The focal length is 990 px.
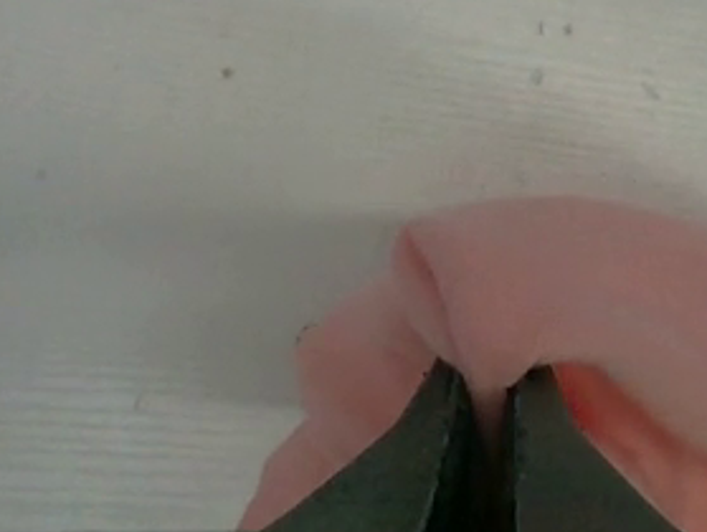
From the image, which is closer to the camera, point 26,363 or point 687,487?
point 687,487

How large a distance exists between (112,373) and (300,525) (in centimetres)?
20.7

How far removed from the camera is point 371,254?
0.925 ft

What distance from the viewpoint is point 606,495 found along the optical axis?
0.090 metres

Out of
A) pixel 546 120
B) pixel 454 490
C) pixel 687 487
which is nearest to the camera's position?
pixel 454 490

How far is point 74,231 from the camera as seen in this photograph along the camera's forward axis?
281 mm

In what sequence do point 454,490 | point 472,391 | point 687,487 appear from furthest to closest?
point 687,487 → point 472,391 → point 454,490

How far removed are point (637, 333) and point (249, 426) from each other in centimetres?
11.1

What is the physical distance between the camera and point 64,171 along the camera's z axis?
0.280m

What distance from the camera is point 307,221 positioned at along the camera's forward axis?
0.922 feet

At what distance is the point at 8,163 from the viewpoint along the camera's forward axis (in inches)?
11.00

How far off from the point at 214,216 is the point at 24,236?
0.161 ft

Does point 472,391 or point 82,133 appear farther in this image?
point 82,133

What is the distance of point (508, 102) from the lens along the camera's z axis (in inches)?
10.91

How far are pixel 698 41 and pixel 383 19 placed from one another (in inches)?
3.58

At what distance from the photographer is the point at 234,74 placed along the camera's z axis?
27.7 centimetres

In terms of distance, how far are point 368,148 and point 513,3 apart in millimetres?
57

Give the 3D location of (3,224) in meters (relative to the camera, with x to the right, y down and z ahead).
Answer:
(-0.090, -0.011, 0.281)

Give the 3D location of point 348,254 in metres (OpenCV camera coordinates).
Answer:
(-0.001, -0.003, 0.282)

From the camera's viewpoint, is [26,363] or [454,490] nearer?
[454,490]

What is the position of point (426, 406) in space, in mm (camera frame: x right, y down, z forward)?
(9, 17, 121)

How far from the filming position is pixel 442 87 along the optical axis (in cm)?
27.7
